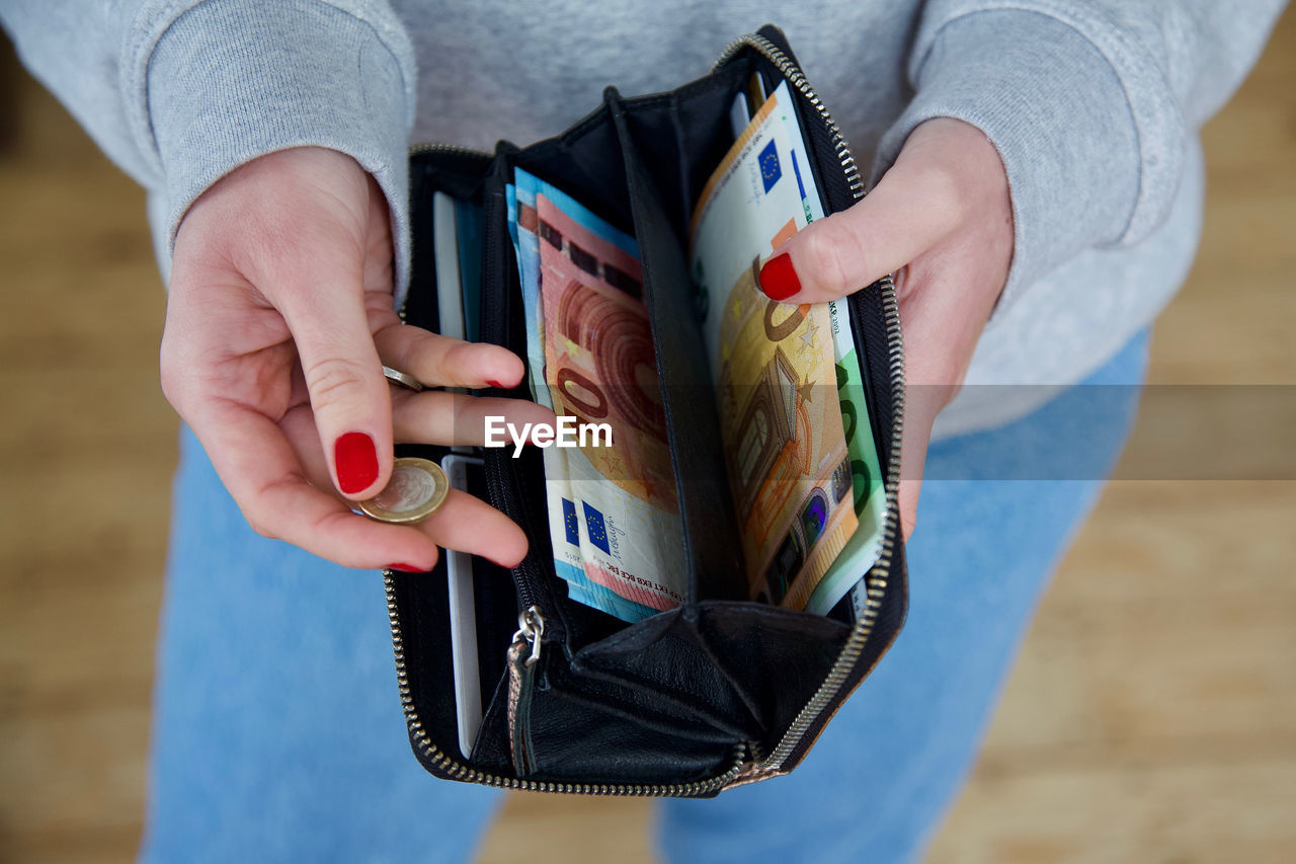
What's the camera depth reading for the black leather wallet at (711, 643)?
11.7in
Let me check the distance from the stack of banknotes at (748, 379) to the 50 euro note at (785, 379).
1.0in
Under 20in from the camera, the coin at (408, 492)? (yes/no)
yes
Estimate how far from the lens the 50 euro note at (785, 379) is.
12.9in
